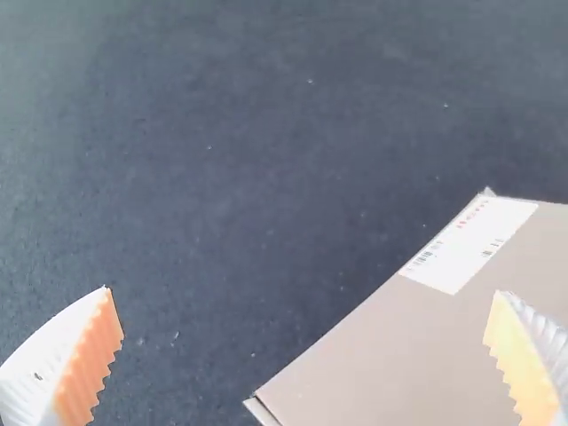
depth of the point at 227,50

433 mm

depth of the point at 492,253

239 mm

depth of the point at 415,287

240 mm

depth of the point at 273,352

313 mm

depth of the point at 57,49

447 mm

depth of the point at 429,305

230 mm

